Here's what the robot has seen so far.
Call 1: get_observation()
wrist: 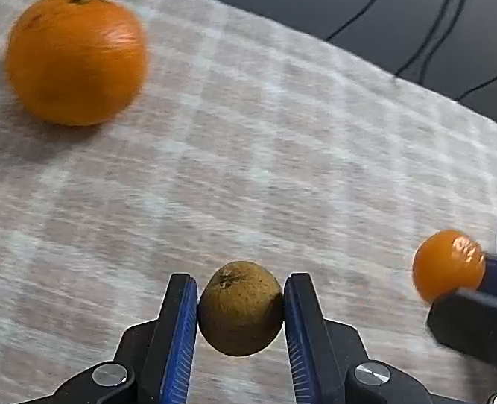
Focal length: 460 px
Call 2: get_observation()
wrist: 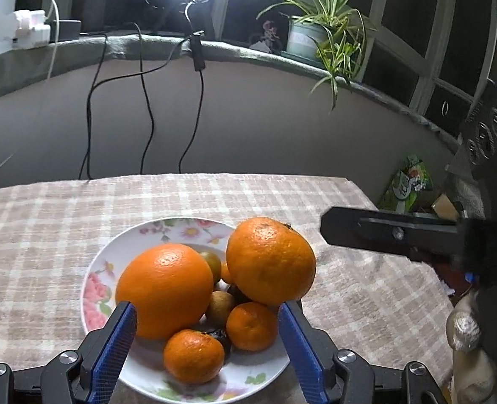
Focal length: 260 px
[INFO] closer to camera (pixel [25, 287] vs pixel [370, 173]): Pixel [25, 287].
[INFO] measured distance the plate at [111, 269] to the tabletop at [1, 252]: 0.149 meters.
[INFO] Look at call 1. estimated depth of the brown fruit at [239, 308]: 0.119 meters.
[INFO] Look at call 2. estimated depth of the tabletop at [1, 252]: 0.182 meters.
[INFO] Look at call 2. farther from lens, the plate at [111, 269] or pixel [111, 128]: Pixel [111, 128].
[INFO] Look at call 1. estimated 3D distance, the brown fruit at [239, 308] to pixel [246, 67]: 0.214 meters.
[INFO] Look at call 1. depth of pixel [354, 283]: 0.230 meters.
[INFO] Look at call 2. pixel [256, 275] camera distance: 0.163 meters.
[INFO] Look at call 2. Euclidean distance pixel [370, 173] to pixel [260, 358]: 0.724 meters.
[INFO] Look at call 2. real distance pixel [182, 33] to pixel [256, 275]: 0.442 meters.
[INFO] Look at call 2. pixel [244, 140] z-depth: 0.540 meters.
